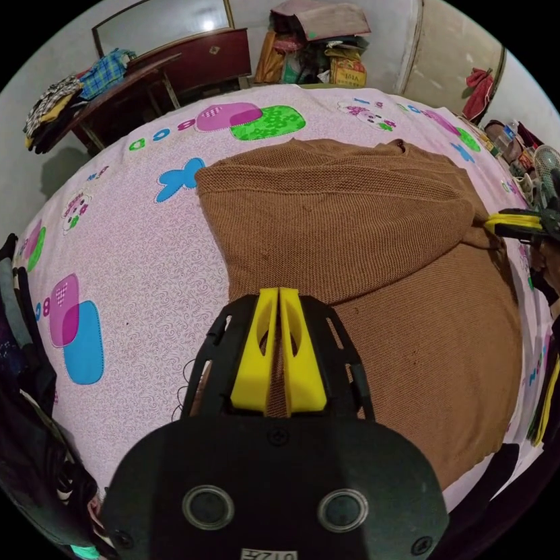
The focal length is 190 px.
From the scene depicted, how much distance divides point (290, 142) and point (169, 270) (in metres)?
0.292

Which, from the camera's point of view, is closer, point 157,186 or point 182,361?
point 182,361

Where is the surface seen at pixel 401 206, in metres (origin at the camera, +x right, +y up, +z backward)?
(0.182, 0.111, -0.240)

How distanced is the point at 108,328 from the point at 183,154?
0.350 m

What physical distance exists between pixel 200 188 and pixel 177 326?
0.197 meters

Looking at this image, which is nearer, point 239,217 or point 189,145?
point 239,217

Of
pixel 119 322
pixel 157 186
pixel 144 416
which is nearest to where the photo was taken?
pixel 144 416

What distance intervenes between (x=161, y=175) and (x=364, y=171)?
0.364 metres

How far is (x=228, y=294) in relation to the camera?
0.224 m

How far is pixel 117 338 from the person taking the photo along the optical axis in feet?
0.680

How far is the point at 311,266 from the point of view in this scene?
0.213m

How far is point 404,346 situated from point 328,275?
0.134m

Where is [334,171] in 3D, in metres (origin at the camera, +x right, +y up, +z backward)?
(0.079, 0.158, -0.245)

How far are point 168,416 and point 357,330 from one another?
0.264m

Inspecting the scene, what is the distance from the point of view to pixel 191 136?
324 mm

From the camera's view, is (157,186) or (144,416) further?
(157,186)

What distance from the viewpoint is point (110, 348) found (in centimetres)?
20.3

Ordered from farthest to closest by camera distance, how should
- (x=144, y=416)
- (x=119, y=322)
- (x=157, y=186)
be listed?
(x=157, y=186) > (x=119, y=322) > (x=144, y=416)

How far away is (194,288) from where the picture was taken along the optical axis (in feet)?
0.745

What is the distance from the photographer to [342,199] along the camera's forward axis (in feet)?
0.794

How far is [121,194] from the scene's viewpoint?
289mm

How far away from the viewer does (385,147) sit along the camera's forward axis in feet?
0.991

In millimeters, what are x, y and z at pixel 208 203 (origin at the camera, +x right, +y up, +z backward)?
(-99, 107, -241)
